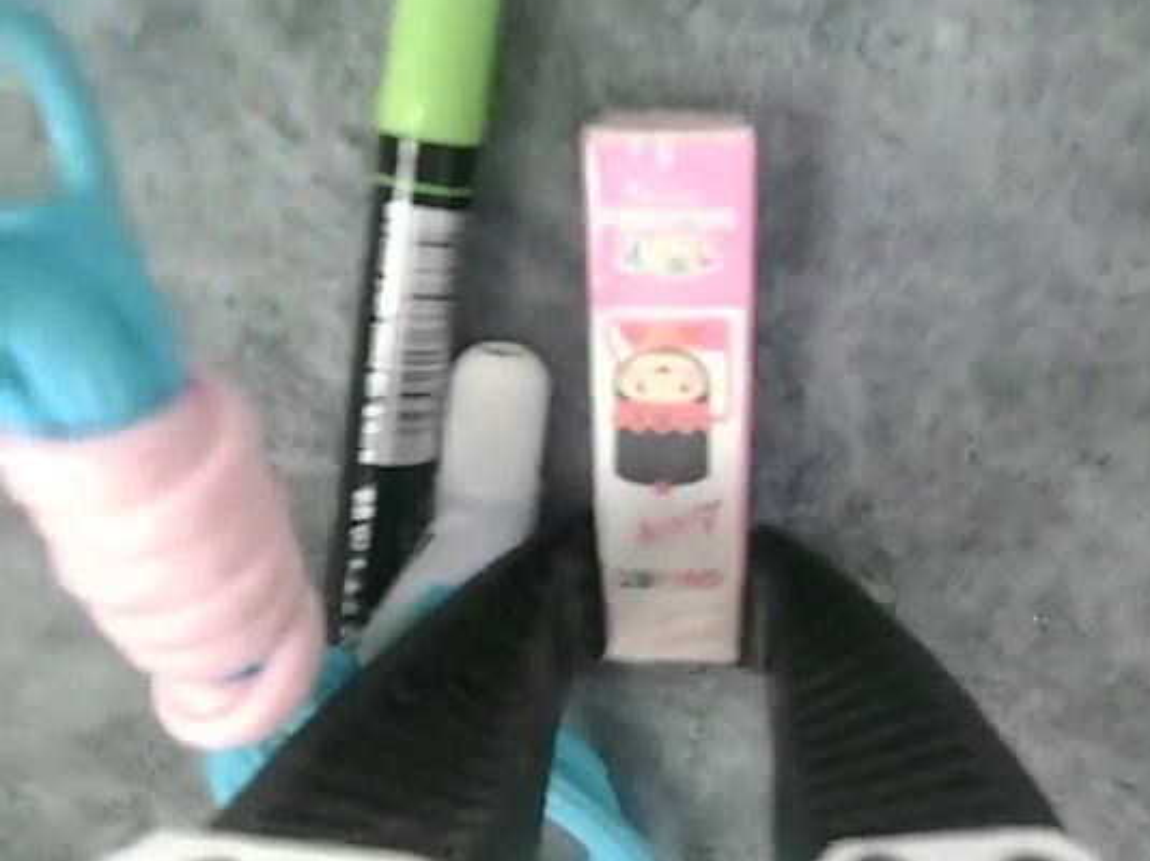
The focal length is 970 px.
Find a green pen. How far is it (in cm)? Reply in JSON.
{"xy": [433, 100], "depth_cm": 9.6}
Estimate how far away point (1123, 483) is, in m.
0.123
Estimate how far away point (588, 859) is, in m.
0.137
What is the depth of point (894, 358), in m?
0.116
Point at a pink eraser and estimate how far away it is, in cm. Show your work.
Location: (668, 179)
Endpoints: (593, 388), (750, 388)
Size in the image = 750 - 593 = 157 px
True size ≈ 1.6 cm
Depth = focal length · true size / size in the image = 970 · 1.6 / 157 = 9.9 cm
